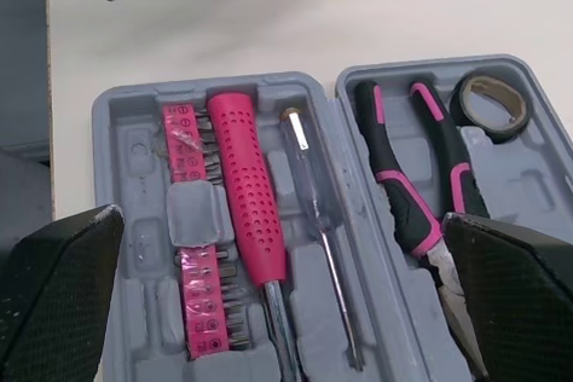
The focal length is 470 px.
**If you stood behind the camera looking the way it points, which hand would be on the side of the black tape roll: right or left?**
right

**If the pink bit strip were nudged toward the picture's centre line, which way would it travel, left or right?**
right

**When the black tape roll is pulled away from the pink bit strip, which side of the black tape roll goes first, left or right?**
right

